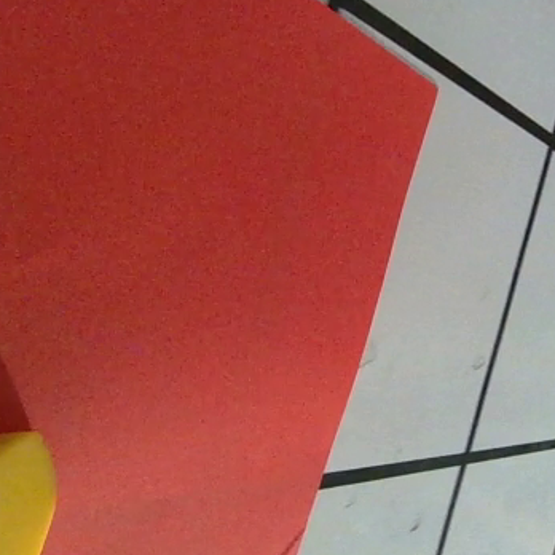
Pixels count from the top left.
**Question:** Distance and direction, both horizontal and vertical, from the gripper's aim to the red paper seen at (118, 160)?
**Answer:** left by 3.3 cm, up by 4.0 cm

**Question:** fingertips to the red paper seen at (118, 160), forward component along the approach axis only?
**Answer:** 2.1 cm

